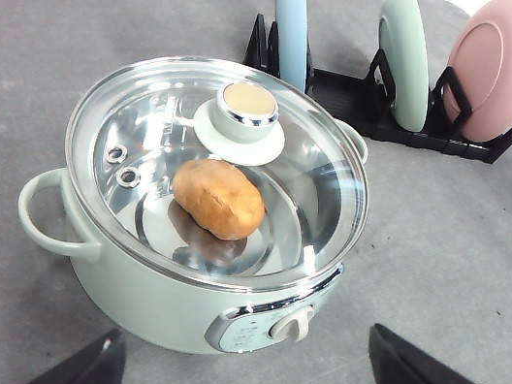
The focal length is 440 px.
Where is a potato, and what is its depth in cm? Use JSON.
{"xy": [212, 189], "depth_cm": 38.5}
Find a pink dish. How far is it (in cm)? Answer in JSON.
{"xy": [498, 50], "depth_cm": 57.3}
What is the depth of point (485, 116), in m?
0.613
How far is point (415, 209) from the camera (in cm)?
59.5
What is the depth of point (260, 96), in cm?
31.9
